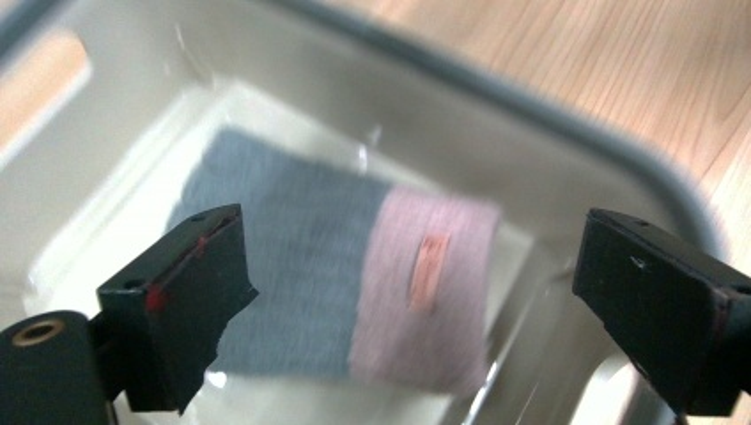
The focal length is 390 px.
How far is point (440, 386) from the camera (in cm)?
15.5
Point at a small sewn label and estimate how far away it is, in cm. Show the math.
Position in the image: (431, 254)
Endpoints: (418, 311), (436, 233)
Apparent size = sqrt((436 - 418)^2 + (311 - 233)^2) = 80 px
Actual size ≈ 3.2 cm
Distance = focal length * actual size / apparent size = 390 * 3.2 / 80 = 15.6 cm
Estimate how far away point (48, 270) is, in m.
0.21
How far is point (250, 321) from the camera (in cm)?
16.7
